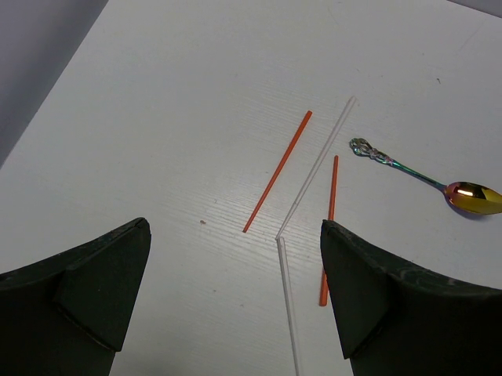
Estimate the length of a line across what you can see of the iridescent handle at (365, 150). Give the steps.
True size: about 5.5 cm
Opposite edges: (351, 140), (385, 164)
Size in pixels = sqrt((385 - 351)^2 + (164 - 140)^2) = 42 px
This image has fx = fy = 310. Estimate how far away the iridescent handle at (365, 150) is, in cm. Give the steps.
Distance from the camera = focal length * true size / size in pixels = 310 * 5.5 / 42 = 40.6 cm
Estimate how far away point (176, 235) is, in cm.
35.9
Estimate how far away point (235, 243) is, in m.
0.36
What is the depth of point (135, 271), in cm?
13.1
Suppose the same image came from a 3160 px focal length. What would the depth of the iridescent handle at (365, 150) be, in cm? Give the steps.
Distance from the camera = focal length * true size / size in pixels = 3160 * 5.5 / 42 = 413.8 cm
